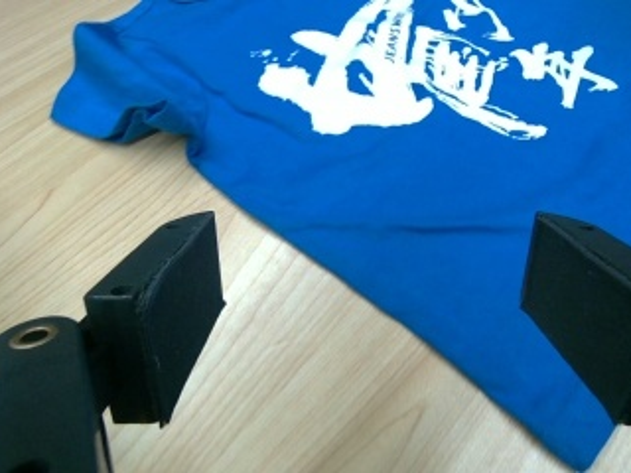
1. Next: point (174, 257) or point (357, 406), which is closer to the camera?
point (174, 257)
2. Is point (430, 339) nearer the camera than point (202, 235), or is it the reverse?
point (202, 235)
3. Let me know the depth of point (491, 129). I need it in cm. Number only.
24.7
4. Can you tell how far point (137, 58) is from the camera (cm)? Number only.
29.9
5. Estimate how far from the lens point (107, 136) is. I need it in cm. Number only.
26.9
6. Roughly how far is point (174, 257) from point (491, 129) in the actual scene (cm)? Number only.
22.0
